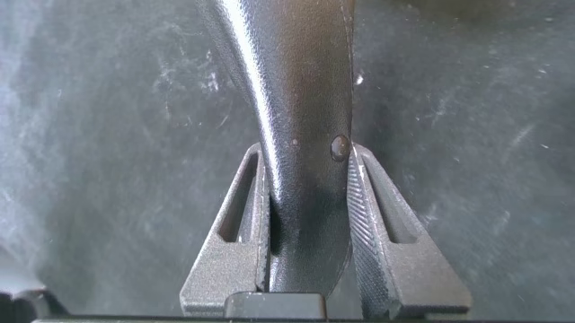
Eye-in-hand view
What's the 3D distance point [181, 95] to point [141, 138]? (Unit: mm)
64
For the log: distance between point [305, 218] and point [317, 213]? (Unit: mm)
5
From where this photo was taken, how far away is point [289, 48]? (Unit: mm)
78
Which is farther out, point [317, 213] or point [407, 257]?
point [317, 213]
